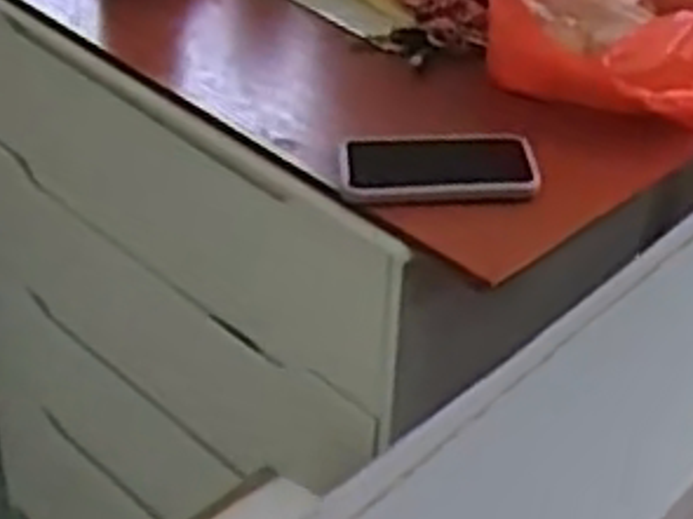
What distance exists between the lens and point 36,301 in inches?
62.09

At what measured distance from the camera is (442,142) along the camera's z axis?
1052 mm

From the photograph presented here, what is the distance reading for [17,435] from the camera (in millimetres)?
1706

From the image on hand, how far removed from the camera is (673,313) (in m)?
0.81

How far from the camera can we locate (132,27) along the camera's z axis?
1337 mm

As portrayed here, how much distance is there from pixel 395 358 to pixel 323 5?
0.43 metres

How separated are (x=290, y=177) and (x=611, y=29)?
316mm

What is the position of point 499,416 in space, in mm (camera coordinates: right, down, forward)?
(88, 90, 752)

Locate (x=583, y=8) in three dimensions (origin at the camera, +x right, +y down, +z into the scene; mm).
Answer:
(210, -222, 1135)

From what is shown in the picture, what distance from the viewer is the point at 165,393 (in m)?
1.49

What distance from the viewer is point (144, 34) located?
1.34 m

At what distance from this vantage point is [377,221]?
1047 mm

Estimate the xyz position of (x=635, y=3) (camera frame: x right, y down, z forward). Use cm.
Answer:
(25.6, -22.7, 113.5)

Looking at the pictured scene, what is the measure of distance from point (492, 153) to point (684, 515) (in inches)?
16.03

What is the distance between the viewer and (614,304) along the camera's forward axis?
2.663ft
